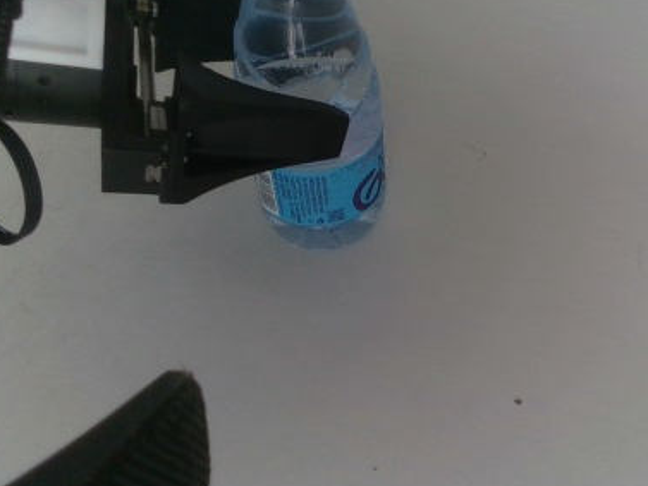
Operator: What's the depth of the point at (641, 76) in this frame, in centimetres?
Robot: Depth: 47.2 cm.
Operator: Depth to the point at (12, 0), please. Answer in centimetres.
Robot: Depth: 24.6 cm.
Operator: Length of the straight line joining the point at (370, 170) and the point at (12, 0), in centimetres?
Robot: About 17.1 cm.
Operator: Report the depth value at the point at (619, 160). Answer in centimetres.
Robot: Its depth is about 42.6 cm.
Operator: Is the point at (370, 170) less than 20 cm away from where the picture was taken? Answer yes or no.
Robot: no
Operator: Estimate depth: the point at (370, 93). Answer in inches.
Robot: Roughly 13.2 in.
